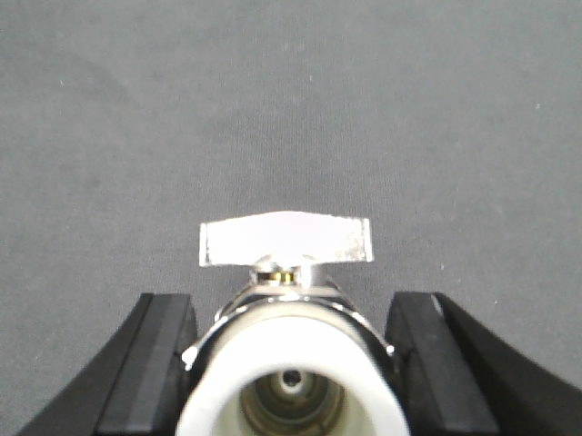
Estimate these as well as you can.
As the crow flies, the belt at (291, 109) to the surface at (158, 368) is 16 in.
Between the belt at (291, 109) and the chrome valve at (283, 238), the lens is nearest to the chrome valve.
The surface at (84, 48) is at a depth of 20 in.
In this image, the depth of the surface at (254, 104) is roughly 19 in.
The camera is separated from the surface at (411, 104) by 18 in.
